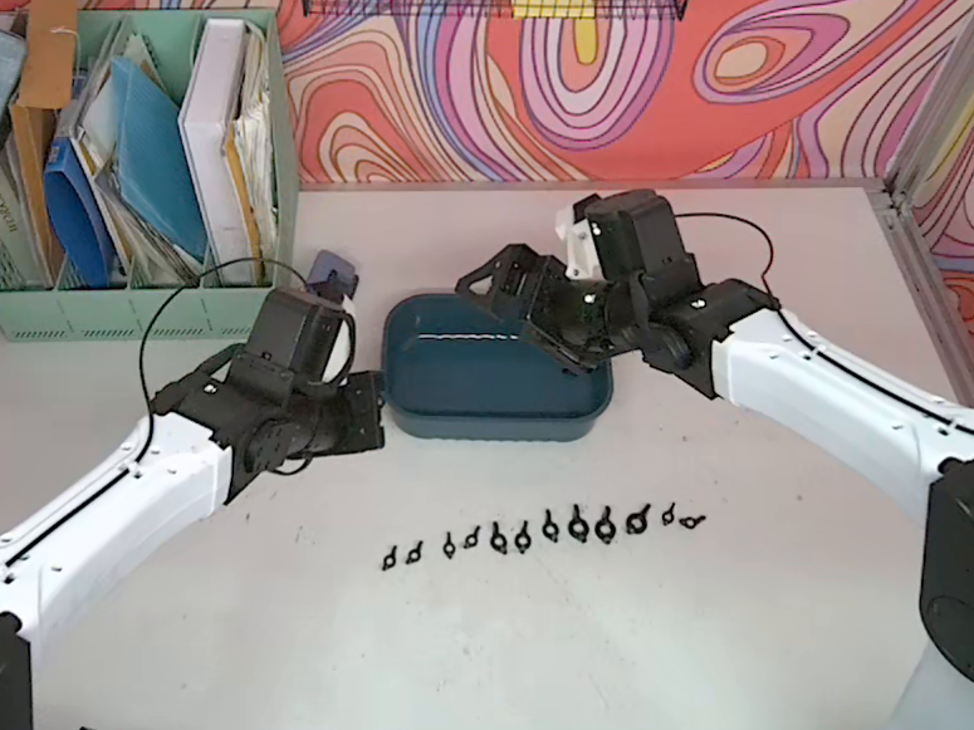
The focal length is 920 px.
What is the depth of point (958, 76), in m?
1.112
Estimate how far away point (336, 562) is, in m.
0.919
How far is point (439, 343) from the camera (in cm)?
107.6
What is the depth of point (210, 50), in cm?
99.7
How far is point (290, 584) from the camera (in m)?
0.907
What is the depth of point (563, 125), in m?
1.196
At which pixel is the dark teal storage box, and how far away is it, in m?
(449, 373), 1.043 m
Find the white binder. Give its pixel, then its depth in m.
(228, 101), 0.943 m
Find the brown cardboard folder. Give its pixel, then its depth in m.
(48, 86), 0.857 m
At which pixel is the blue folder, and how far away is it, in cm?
(157, 185), 97.6 cm
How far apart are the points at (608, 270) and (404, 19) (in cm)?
49.3
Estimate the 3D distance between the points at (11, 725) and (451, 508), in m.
0.559
